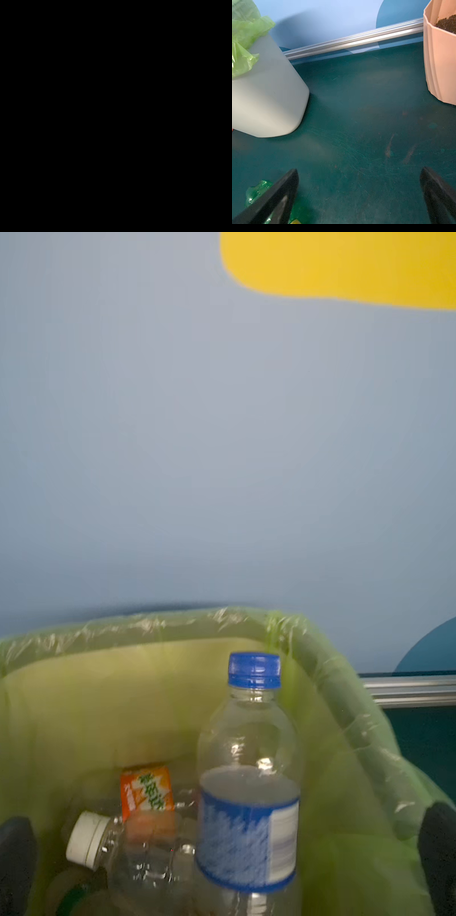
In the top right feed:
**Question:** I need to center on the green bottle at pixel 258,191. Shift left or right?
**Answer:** left

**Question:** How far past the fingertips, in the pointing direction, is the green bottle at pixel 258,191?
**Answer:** 0.116m

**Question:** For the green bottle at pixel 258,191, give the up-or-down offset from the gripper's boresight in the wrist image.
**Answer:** down 0.216m

